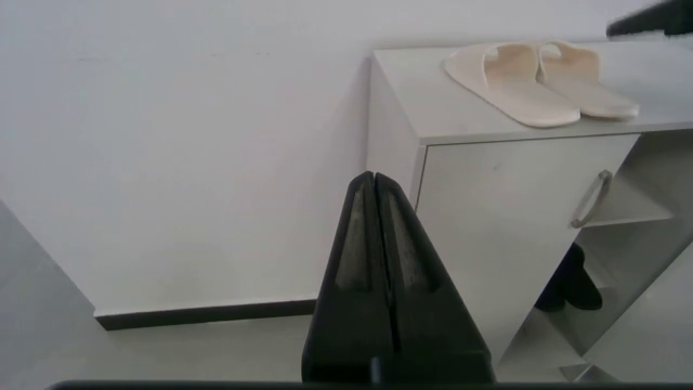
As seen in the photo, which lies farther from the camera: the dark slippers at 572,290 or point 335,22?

the dark slippers at 572,290

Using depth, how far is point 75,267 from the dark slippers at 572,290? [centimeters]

around 78.5 cm

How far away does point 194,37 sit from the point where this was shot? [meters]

around 0.370 m

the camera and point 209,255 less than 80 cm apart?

yes

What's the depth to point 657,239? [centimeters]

around 48.5 cm

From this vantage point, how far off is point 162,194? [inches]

around 19.7 in

